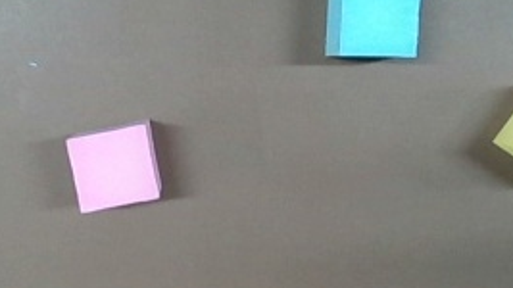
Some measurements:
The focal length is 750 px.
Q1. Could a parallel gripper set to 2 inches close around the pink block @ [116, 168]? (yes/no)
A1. No.

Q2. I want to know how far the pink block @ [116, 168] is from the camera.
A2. 58.1 centimeters.

